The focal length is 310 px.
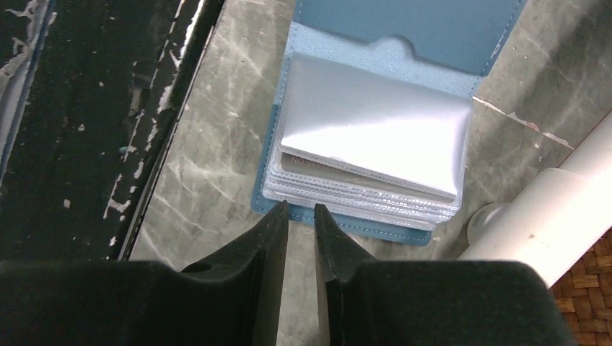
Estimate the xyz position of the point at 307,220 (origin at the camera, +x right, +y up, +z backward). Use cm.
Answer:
(-0.3, -2.8, -17.6)

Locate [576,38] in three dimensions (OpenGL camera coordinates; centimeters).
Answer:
(15.1, 7.6, -17.7)

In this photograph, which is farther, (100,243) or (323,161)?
(100,243)

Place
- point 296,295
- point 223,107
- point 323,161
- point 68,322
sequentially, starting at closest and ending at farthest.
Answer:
point 68,322, point 323,161, point 223,107, point 296,295

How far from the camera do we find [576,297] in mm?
171

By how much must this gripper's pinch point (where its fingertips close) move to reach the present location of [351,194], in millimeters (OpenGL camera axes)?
(25, 7, -5)

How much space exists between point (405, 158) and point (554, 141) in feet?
0.369

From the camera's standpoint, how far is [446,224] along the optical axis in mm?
190

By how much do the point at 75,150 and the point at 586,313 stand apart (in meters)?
0.278

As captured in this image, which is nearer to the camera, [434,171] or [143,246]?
[434,171]

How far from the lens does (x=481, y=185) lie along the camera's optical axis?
188mm

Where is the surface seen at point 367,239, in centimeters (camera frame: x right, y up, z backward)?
(3.3, -4.1, -18.6)

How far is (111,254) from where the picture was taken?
17.1 cm

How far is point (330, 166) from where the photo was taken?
14.2 centimetres

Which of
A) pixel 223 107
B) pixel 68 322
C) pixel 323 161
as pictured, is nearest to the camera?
pixel 68 322

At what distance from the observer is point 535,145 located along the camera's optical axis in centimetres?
18.7

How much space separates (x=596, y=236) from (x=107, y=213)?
9.18 inches

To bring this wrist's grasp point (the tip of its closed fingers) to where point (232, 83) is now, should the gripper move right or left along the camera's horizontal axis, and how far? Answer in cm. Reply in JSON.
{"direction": "left", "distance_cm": 3.5}

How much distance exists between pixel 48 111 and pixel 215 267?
14.5 centimetres

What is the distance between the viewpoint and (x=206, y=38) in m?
0.156

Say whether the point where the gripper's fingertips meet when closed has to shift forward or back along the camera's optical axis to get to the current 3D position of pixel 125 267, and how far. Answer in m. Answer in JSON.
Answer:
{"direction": "back", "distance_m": 0.116}

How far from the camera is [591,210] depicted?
0.129m

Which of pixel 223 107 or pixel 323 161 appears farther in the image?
pixel 223 107

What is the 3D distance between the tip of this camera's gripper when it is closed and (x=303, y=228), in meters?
0.035

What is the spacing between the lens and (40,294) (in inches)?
1.23

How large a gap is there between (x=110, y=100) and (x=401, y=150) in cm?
14.6

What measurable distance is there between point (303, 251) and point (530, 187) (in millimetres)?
121
